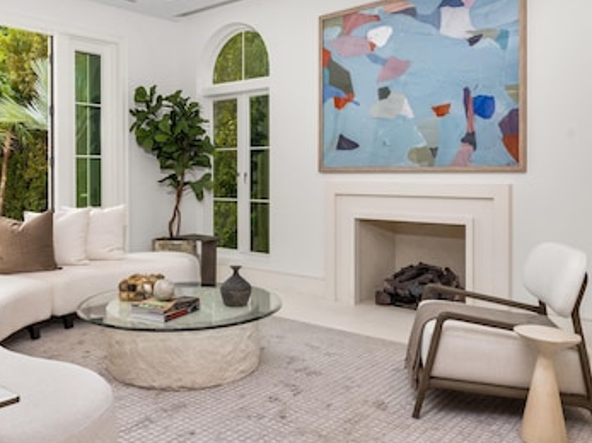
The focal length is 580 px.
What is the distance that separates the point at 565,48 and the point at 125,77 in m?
4.18

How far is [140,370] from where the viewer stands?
3126mm

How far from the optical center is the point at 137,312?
318 centimetres

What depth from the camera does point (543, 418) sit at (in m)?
2.63

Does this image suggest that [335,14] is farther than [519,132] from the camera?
Yes

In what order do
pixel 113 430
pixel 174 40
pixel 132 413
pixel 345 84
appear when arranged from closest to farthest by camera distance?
pixel 113 430
pixel 132 413
pixel 345 84
pixel 174 40

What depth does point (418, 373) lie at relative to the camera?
3066mm

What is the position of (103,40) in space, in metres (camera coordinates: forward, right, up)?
(5.84, -2.02, 1.90)

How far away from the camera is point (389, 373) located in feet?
11.4

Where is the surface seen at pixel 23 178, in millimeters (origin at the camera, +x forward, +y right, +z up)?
(8044, -3909, 622)

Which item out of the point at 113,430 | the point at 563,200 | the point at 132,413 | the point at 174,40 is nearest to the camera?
the point at 113,430

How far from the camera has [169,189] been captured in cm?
664

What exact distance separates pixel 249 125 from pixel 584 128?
3204 mm

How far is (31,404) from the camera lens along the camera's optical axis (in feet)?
6.11

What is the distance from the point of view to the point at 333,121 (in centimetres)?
537

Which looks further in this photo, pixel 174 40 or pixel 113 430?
pixel 174 40

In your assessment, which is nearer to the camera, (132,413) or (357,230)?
(132,413)

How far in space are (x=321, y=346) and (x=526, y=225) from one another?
5.93 feet

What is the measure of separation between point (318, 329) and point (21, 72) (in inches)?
254

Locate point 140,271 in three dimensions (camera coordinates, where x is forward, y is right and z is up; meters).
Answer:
(4.63, -1.25, -0.40)

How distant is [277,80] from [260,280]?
204cm

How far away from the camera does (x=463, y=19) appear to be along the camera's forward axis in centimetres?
460

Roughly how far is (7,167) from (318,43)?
497cm
